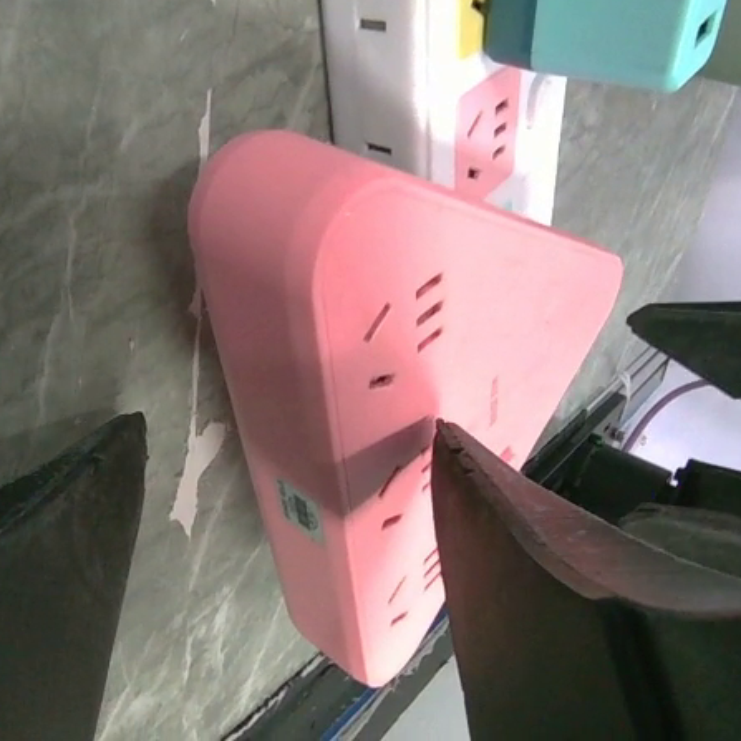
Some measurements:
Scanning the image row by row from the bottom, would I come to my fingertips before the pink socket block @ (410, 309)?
yes

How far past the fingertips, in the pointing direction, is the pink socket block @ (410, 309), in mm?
6 millimetres

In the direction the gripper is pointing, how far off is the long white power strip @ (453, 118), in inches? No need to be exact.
3 inches

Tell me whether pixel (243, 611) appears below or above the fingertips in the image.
below

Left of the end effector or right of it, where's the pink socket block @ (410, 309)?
right

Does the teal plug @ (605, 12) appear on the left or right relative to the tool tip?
right

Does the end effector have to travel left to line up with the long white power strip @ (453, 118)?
no

